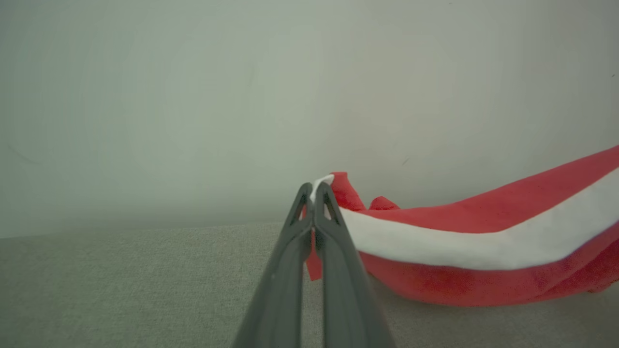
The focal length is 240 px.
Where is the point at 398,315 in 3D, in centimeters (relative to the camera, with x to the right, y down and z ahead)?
(7.3, 11.8, 18.6)

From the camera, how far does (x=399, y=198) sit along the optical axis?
447 millimetres

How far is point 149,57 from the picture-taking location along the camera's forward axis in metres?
0.26

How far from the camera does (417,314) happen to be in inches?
7.34

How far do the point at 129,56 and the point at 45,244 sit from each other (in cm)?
20.4

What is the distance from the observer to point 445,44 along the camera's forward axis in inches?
11.91

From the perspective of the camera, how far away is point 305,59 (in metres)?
0.28

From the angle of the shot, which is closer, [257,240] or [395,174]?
[257,240]

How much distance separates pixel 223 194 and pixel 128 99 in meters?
0.17

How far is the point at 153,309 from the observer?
0.550ft

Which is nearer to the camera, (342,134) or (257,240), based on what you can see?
(257,240)

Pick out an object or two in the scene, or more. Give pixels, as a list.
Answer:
- garment (459,241)

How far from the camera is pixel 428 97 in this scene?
341 mm

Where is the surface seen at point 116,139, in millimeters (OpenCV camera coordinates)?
(-243, -37, 296)

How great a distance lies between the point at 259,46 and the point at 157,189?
249 mm

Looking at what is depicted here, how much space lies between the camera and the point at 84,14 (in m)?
0.22

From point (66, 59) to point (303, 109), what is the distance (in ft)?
0.88

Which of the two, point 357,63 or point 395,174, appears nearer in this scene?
point 357,63
